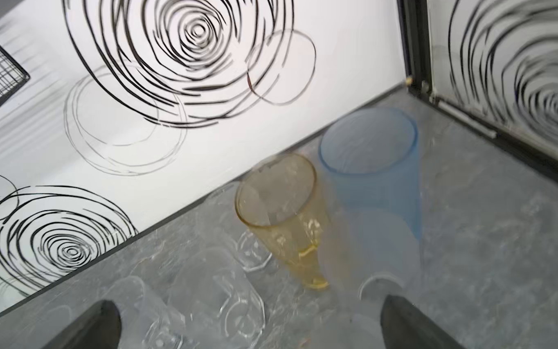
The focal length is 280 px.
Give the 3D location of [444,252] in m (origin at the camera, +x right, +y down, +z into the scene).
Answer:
(0.167, 0.074, 0.310)

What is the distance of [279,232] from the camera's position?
241 millimetres

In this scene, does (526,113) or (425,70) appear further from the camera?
(425,70)

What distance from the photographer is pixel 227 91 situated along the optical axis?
0.46 metres

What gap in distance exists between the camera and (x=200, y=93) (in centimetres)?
44.6

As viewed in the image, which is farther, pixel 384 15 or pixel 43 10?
pixel 384 15

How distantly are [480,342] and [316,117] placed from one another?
36.7 centimetres

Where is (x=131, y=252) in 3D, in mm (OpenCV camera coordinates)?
(-282, 137, 504)

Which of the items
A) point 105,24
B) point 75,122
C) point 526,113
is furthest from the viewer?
point 75,122

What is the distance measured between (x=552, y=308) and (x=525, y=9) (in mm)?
275

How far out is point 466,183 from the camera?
34.6 centimetres

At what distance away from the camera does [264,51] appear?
43.4cm

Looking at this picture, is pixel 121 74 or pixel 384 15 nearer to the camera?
pixel 121 74

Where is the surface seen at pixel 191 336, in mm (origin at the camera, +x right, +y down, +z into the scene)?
(-114, 192, 355)

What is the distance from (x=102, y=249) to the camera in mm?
572

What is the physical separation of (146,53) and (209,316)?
14.30 inches

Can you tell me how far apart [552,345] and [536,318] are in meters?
0.02

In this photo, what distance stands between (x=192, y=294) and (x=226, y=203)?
149 millimetres

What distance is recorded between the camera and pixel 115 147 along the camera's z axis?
0.46 metres

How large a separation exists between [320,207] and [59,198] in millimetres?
515

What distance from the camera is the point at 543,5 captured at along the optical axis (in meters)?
0.30

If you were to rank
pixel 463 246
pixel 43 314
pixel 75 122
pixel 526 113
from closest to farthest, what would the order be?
1. pixel 463 246
2. pixel 526 113
3. pixel 75 122
4. pixel 43 314

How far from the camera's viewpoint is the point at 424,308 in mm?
285
